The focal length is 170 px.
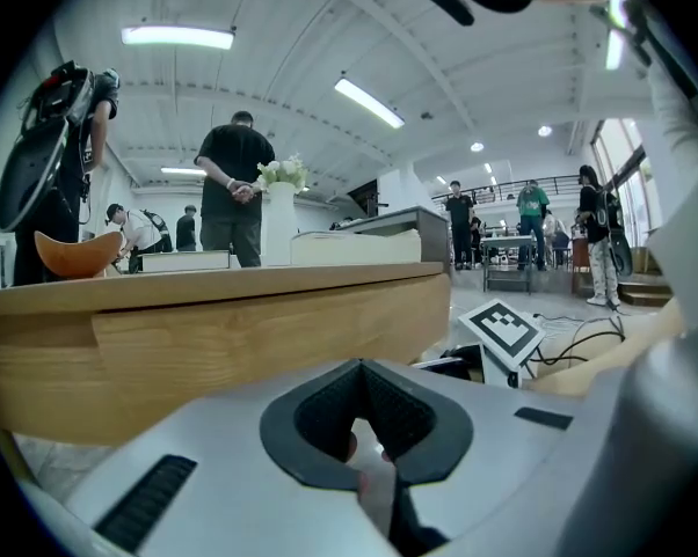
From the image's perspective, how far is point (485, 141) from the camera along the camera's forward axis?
7.114 ft

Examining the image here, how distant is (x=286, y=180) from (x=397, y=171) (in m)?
4.020

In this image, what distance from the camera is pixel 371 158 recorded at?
3.186m

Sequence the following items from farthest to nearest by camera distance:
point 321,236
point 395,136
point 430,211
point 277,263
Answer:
1. point 395,136
2. point 430,211
3. point 277,263
4. point 321,236

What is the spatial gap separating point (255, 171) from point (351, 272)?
116.4 cm

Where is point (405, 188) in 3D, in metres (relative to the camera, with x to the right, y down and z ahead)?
(1.168, -1.903, 3.317)

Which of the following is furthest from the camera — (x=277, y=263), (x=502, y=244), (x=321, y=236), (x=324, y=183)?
(x=324, y=183)

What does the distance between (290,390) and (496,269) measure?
3.181 metres

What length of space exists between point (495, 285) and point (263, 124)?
4.597 meters

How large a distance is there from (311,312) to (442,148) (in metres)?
3.960

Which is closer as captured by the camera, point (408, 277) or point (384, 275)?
point (384, 275)

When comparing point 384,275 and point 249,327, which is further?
point 384,275

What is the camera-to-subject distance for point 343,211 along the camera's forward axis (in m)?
5.388

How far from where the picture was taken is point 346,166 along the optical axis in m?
3.842

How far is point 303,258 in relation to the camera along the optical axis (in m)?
0.229

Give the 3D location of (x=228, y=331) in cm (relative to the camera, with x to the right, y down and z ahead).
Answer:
(-6.9, 3.1, 8.8)

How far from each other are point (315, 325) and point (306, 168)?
15.747ft

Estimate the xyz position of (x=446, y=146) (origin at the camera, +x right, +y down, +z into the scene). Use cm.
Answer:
(182.0, -249.5, 253.6)

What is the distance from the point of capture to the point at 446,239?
1112 mm

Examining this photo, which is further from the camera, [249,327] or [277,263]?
[277,263]

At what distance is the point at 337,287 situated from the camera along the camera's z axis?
13.5 cm

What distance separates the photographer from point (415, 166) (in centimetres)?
330.9

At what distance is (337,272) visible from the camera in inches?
5.12
